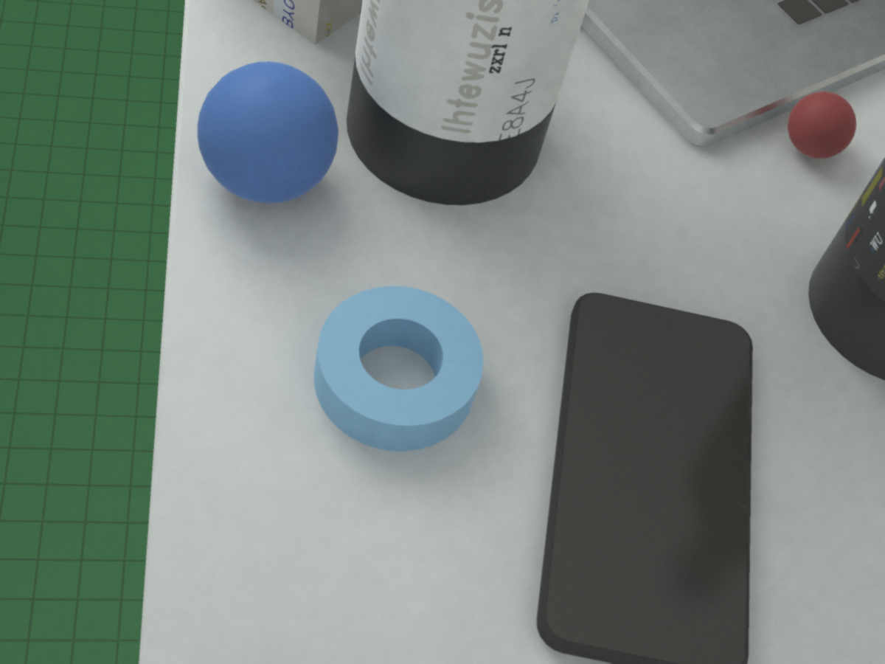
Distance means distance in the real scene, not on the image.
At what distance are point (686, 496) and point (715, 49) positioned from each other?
0.243 m

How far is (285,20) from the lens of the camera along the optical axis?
2.029 ft

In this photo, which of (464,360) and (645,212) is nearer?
(464,360)

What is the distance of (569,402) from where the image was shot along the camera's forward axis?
1.694 ft

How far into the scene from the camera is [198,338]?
1.694 feet

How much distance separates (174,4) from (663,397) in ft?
4.659

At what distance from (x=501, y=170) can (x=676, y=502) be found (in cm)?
15.9

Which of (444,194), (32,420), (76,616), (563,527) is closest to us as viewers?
(563,527)

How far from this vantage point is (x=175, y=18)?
1.776 m

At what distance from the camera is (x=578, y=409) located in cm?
51.5

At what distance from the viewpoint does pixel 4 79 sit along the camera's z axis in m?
1.670

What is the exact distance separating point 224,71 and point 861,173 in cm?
29.6

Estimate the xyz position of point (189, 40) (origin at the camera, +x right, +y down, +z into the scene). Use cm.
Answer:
(-11.4, -13.2, 60.5)

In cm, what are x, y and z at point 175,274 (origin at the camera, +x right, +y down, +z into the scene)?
(-10.6, -2.3, 53.1)

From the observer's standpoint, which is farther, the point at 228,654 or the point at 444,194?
the point at 444,194

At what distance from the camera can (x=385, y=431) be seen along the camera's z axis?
19.32 inches

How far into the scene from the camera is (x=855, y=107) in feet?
2.131
